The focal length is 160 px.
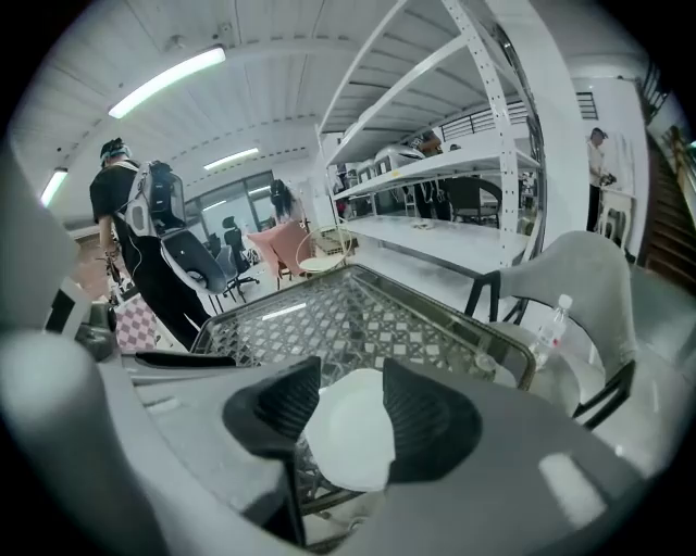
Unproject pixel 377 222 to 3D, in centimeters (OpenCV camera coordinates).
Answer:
(30.6, -61.6, 174.2)

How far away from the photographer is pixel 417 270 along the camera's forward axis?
1524 millimetres

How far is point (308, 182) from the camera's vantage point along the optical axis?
4.404 metres

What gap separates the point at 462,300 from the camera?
0.997 metres

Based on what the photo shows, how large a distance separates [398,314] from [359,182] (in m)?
1.616

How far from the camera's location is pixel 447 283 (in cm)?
121.5

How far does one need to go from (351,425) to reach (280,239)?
5.467ft

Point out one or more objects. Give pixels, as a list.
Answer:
- plate [353, 434]

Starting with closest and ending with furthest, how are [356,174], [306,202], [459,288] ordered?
1. [459,288]
2. [356,174]
3. [306,202]

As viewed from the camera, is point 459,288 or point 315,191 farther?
point 315,191

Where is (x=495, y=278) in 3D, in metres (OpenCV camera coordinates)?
(0.464, 0.003, 0.422)

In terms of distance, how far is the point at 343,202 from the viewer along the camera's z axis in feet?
16.372

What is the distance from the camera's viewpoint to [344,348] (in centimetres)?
30.3

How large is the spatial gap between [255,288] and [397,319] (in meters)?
2.757

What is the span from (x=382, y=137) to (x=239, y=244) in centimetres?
253.4

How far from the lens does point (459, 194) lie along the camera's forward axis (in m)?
1.112

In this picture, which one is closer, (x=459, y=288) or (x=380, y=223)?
(x=459, y=288)

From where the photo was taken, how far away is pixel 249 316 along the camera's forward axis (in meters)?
0.467
